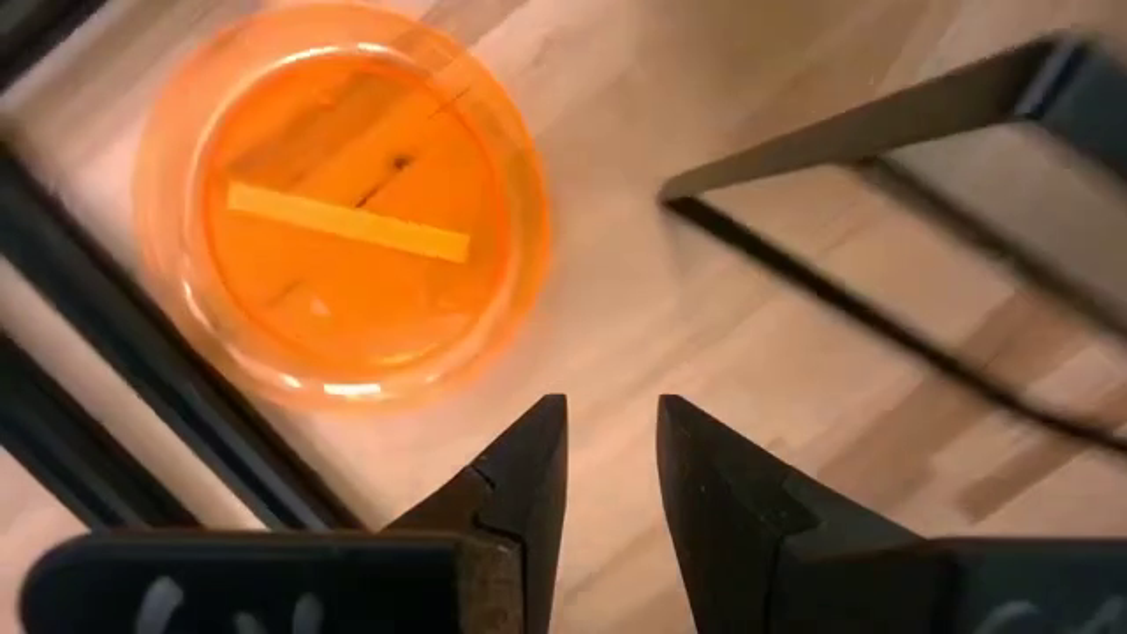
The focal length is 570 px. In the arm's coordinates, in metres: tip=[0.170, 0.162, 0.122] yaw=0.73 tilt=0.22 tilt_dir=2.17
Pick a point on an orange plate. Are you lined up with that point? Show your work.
Orange plate: pixel (353, 303)
Going straight down, the gripper lands at: (582, 322)
Error right in the image ≈ -0.097 m
Error up in the image ≈ 0.010 m
Image right, in the arm's axes = (cos(yaw), sin(yaw)) = (cos(0.73), sin(0.73)) = (0.745, 0.667)
Image up, in the arm's axes = (-sin(yaw), cos(yaw)) = (-0.667, 0.745)
Move = error right * image right + error up * image up = -0.097 * (0.745, 0.667) + 0.010 * (-0.667, 0.745) = (-0.079, -0.057) m
Target = tip + move = (0.170, 0.162) + (-0.079, -0.057) = (0.091, 0.105) m
Length of the move = sqrt((-0.079)^2 + (-0.057)^2) = 0.097 m
Lined up (within 0.02 m)? 0.097 >= 0.02, so no
